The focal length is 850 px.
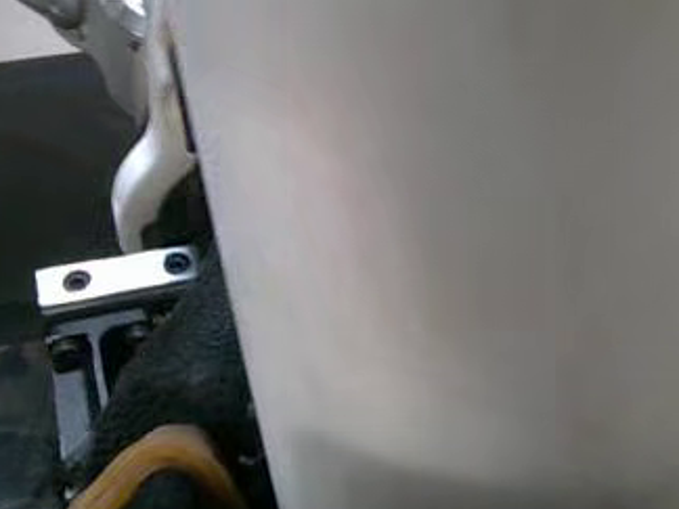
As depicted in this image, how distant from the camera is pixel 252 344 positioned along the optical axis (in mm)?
63

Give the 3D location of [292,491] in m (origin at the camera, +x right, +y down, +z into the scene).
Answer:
(-0.003, 0.017, 0.066)

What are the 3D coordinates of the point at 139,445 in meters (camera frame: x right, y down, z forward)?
(-0.014, 0.014, 0.065)

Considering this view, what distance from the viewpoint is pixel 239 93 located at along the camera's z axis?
56 mm

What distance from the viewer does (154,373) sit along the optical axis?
0.229 ft

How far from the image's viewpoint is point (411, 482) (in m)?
0.061

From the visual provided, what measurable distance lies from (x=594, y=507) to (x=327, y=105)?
3.4 centimetres

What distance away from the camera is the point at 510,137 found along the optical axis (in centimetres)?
5.0

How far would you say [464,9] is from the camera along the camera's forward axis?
0.046 metres

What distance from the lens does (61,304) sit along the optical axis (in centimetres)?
16.1

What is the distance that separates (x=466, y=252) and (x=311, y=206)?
1.1 cm

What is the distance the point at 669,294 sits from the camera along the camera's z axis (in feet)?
0.179

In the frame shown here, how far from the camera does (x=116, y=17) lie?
0.714 ft

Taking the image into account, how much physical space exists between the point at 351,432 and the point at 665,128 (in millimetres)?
30

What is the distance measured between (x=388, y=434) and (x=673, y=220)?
24mm

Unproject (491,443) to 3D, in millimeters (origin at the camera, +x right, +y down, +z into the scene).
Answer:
(11, 13, 60)
